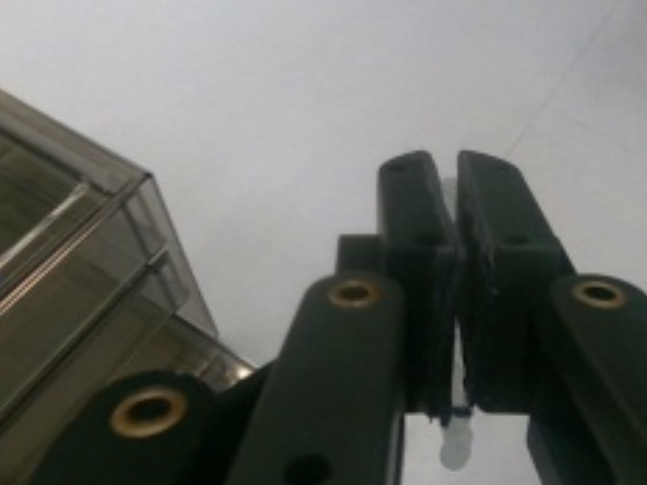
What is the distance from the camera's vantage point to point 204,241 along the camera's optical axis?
0.270m

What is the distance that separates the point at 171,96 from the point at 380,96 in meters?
0.104

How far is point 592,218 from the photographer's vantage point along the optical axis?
0.896 ft

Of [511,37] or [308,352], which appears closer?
[308,352]

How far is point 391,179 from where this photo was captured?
109mm

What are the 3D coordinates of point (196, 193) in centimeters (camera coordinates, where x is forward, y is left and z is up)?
(28.3, 5.6, 2.2)

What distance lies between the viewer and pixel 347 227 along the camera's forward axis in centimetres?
27.2

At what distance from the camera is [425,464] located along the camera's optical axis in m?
0.216

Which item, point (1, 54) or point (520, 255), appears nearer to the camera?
point (520, 255)

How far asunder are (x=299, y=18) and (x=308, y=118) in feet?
0.249

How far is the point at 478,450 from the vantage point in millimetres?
218

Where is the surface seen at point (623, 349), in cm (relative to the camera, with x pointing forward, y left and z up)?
(6.5, -3.4, -1.2)

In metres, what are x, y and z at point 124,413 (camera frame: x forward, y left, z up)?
(0.065, 0.020, -0.018)

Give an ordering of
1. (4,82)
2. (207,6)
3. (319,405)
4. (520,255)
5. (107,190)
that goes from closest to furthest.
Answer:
(319,405) < (520,255) < (107,190) < (4,82) < (207,6)

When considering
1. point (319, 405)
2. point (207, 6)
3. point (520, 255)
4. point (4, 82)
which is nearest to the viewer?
point (319, 405)

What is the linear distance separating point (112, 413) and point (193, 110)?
10.28 inches

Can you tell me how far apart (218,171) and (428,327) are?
0.215 metres

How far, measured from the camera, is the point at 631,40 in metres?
0.342

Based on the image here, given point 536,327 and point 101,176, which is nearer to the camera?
point 536,327

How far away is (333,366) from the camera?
0.222 feet

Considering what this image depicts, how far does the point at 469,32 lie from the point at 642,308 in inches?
11.90

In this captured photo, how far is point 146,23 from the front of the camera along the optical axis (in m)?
0.344

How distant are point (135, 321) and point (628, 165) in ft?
0.790
